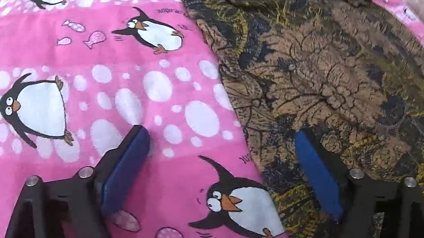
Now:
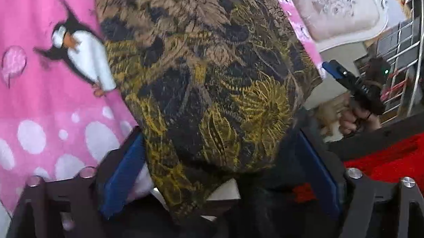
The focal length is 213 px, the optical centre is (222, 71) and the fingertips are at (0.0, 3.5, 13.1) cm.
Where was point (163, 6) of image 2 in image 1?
[321, 118]
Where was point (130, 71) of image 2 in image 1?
[303, 219]
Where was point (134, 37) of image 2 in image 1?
[301, 178]
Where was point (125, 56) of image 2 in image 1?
[296, 204]
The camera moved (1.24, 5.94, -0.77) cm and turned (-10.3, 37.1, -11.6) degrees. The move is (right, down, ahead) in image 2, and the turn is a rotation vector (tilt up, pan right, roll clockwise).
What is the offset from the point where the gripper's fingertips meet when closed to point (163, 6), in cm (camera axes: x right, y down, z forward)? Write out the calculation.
In image 1: (321, 118)
Lens distortion: too large to triangulate
Depth ≈ 14.8 cm
Right of the camera ≈ -4.4 cm
Down from the camera ≈ -4.9 cm
From the fingertips = (right, down, depth) − fingertips = (-4.4, -4.9, 14.8) − (0.0, 3.5, 13.1) = (-4.4, -8.4, 1.7) cm
Between the fingers? no
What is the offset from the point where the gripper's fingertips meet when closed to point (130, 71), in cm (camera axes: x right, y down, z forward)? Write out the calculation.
In image 1: (303, 219)
Lens distortion: too large to triangulate
Depth ≈ 11.2 cm
Right of the camera ≈ -5.2 cm
Down from the camera ≈ 0.0 cm
From the fingertips = (right, down, depth) − fingertips = (-5.2, 0.0, 11.2) − (0.0, 3.5, 13.1) = (-5.2, -3.5, -1.9) cm
Between the fingers? no
